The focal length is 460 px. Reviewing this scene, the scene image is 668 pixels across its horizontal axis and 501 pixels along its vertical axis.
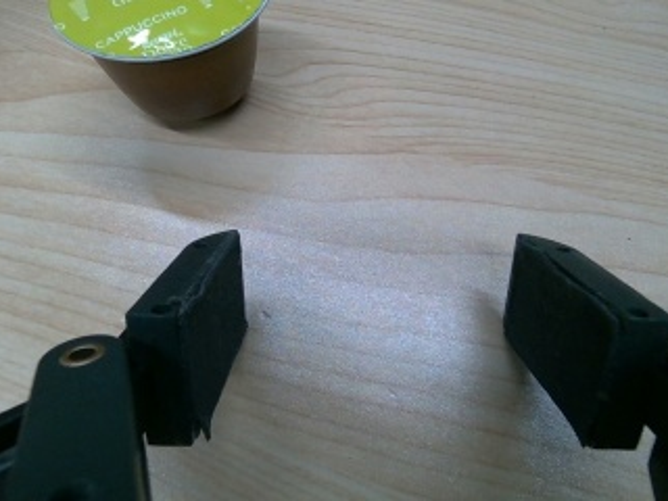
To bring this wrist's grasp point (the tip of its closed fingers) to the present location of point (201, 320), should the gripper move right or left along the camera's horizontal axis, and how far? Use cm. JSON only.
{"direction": "left", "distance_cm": 3.0}

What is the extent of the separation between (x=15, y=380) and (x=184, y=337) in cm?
6.4

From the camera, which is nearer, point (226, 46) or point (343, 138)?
point (226, 46)

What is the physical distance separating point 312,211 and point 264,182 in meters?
0.017

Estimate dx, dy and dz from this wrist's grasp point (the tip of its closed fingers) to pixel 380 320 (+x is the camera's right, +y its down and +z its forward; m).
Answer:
(0.001, 0.010, -0.005)

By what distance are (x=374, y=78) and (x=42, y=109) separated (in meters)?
0.104

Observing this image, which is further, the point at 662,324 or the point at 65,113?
the point at 65,113

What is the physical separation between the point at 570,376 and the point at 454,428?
0.031m

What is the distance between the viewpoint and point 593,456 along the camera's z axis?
93 millimetres

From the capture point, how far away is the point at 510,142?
0.133m

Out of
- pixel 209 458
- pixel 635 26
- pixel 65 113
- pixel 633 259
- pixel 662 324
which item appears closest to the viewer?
pixel 662 324

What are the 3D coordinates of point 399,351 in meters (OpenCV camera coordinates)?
(0.015, 0.023, 0.104)

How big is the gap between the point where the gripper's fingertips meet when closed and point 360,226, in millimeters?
15

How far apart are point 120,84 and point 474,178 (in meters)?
0.097

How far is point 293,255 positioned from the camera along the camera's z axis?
0.116 meters

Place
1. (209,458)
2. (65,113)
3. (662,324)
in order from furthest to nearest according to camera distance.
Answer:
(65,113)
(209,458)
(662,324)

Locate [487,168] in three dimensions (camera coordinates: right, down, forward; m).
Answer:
(0.044, -0.024, 0.129)

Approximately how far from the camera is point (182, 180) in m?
0.127

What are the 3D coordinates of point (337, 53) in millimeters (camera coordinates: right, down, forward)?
(1, -66, 152)

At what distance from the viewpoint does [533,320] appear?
0.274 feet

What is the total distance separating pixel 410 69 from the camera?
0.487 ft

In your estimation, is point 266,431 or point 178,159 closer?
point 266,431

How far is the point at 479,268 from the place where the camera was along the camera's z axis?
0.114 m

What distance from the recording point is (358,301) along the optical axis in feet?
0.359

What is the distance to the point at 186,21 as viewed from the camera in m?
0.103

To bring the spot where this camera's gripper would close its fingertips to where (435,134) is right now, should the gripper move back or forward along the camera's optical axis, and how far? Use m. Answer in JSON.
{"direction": "forward", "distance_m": 0.023}

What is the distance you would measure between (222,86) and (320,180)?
3.6 centimetres
